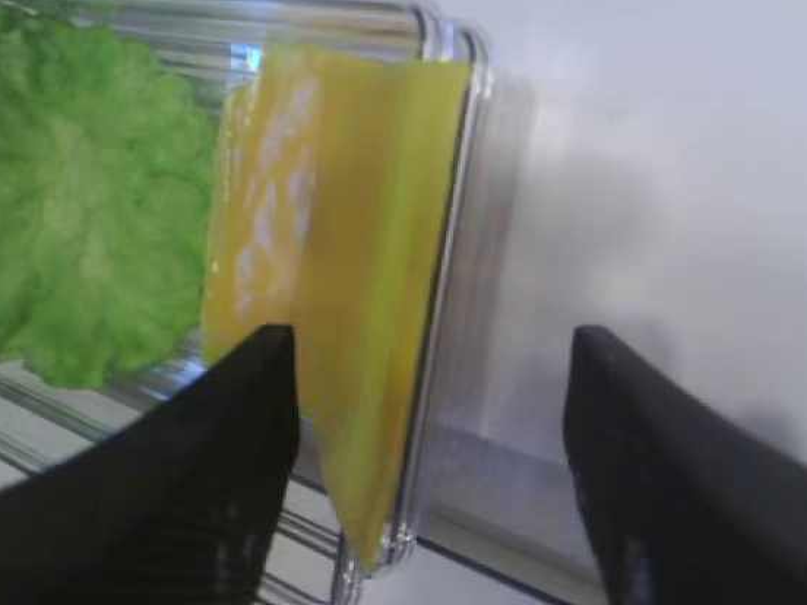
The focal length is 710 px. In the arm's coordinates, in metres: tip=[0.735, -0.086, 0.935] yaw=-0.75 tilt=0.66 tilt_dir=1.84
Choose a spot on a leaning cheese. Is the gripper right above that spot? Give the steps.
Leaning cheese: pixel (336, 313)
Spot straight below the gripper: (609, 340)
Error right in the image ≈ -0.043 m
Error up in the image ≈ 0.012 m
Image right, in the arm's axes = (cos(yaw), sin(yaw)) = (cos(-0.75), sin(-0.75)) = (0.732, -0.682)
Image up, in the arm's axes = (-sin(yaw), cos(yaw)) = (0.682, 0.732)
Move = error right · image right + error up · image up = -0.043 · (0.732, -0.682) + 0.012 · (0.682, 0.732) = (-0.023, 0.038) m
Goal = tip + move = (0.735, -0.086) + (-0.023, 0.038) = (0.712, -0.048) m
Length of the move = √((-0.023)² + 0.038²) = 0.044 m
Lined up (within 0.02 m)? 0.044 ≥ 0.02, so no
